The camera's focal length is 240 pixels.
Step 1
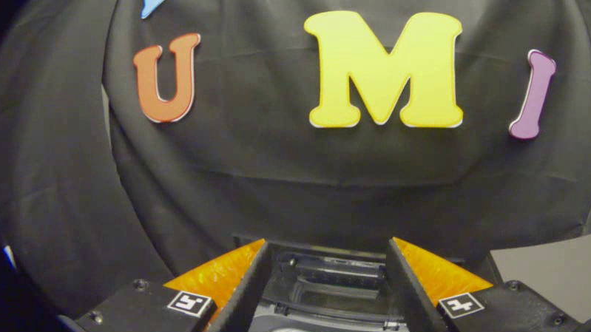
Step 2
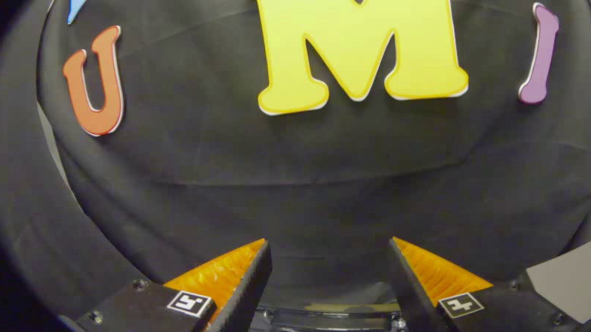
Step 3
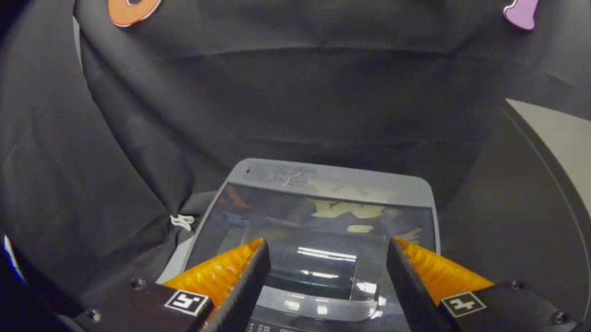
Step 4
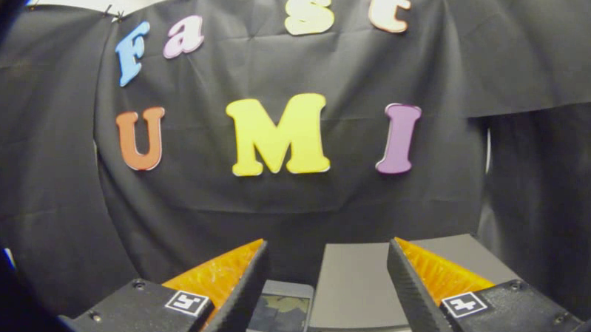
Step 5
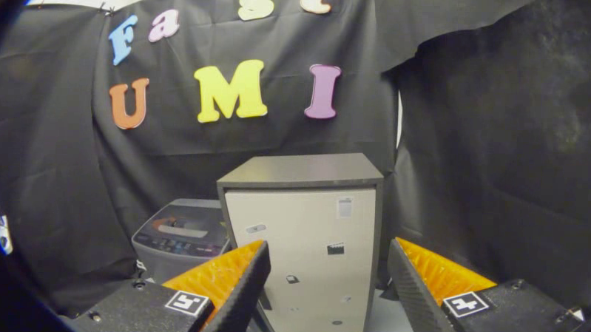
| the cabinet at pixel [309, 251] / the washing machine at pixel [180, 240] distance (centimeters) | 32.1 |
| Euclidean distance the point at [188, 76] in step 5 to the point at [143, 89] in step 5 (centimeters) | 20.7 |
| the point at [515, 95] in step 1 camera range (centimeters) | 36.9 |
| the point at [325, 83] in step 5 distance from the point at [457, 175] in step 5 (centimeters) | 53.8 |
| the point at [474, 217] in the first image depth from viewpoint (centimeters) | 52.3 |
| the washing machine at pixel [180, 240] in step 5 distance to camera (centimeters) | 51.7 |
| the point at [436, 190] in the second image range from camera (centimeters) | 44.4 |
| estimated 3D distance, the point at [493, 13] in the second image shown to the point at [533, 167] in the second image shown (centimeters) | 44.5 |
